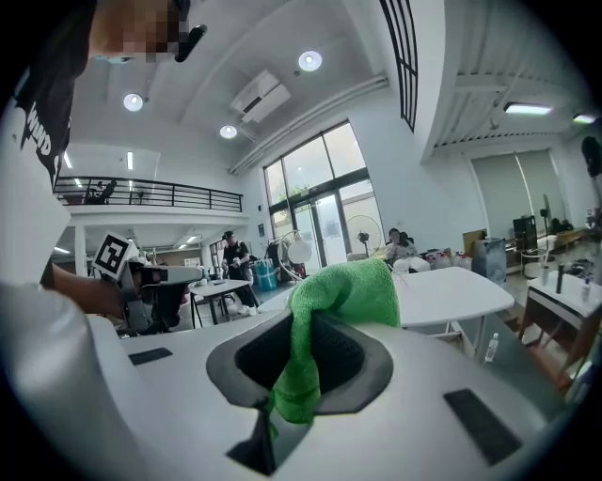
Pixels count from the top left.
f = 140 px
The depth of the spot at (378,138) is 2.80m.
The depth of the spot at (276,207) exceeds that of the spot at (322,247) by 0.83m.
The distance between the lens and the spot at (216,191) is 4.61m.
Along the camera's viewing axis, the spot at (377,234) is 3.23m out.
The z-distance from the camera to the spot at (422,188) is 2.40m.
